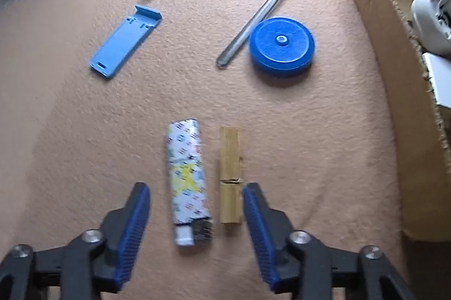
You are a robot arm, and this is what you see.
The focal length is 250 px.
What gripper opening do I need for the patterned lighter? Around 2.2 centimetres.
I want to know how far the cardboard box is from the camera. Around 11.6 centimetres.
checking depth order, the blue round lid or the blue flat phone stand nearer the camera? The blue round lid.
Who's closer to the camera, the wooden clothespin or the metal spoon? The wooden clothespin.
